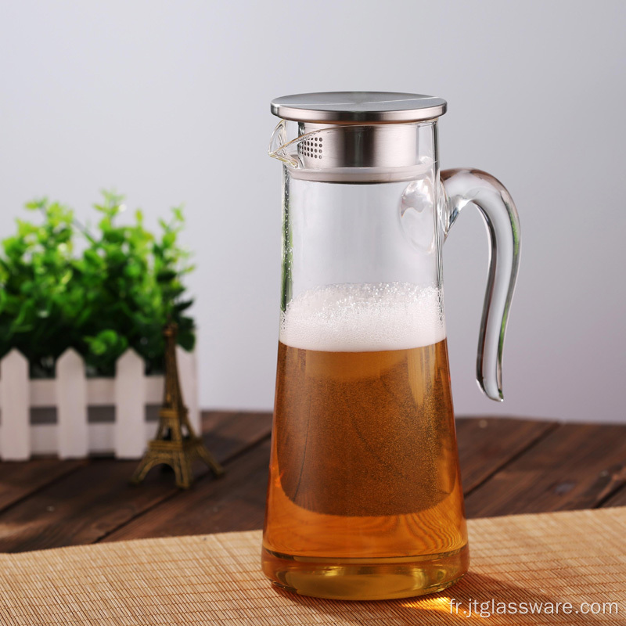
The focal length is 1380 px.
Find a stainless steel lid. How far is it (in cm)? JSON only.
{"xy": [358, 107], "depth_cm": 68.6}
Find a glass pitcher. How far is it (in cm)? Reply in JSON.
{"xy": [372, 350], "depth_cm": 70.5}
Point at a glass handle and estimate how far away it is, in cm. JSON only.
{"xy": [498, 263], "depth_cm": 74.8}
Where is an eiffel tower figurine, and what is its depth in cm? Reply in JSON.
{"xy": [174, 429], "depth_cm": 99.1}
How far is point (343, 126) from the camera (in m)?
0.686
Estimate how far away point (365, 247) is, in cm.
70.3
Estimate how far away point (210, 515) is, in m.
0.899
